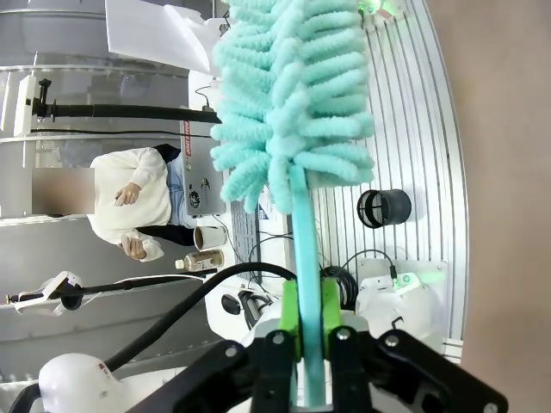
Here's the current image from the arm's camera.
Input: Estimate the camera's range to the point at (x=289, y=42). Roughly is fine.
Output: 5 inches
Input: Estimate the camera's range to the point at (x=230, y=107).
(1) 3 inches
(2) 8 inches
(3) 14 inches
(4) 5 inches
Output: 4
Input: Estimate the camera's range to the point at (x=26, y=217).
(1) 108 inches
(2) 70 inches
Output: 2
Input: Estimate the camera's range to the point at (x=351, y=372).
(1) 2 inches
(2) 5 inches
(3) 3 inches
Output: 3
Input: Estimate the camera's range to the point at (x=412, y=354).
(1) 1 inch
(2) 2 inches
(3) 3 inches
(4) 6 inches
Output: 3
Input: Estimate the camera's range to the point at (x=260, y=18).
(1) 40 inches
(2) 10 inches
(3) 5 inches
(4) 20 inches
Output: 3
